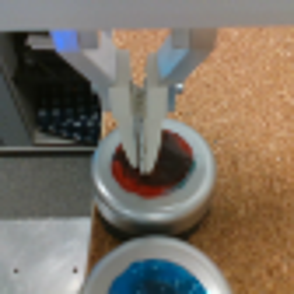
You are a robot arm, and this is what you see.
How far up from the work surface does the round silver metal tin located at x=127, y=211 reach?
41 millimeters.
